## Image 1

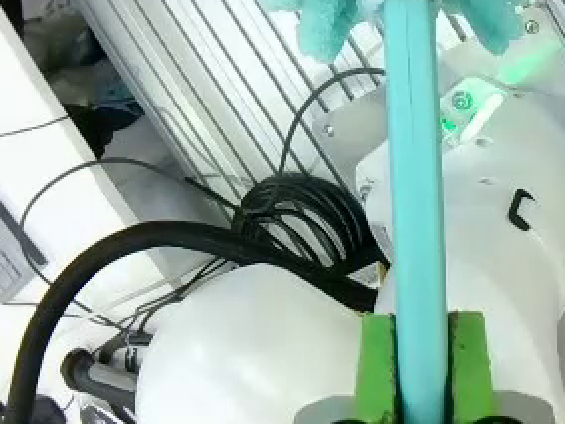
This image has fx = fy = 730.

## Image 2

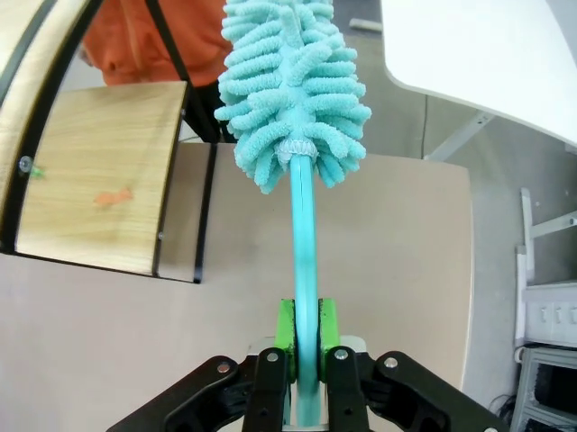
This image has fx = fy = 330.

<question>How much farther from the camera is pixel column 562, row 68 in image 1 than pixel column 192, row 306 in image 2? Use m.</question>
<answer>0.117</answer>
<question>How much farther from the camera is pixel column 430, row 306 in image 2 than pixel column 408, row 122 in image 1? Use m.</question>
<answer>0.280</answer>
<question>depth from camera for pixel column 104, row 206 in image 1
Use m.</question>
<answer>0.766</answer>
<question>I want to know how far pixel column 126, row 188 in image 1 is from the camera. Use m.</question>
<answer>0.824</answer>
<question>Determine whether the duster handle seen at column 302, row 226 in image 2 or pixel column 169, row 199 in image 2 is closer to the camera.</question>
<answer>duster handle seen at column 302, row 226 in image 2</answer>
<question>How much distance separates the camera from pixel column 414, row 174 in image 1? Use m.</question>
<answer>0.122</answer>
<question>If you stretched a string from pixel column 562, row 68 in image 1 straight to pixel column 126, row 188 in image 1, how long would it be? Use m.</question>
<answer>0.497</answer>
